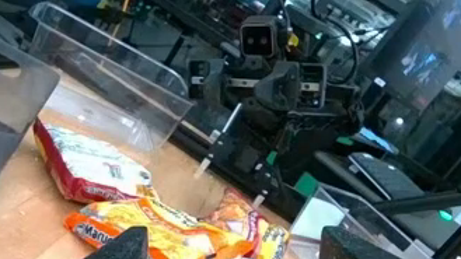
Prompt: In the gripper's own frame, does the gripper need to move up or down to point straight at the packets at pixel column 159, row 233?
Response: The gripper should go down.

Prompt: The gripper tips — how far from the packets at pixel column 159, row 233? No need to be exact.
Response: 11 inches in a straight line.

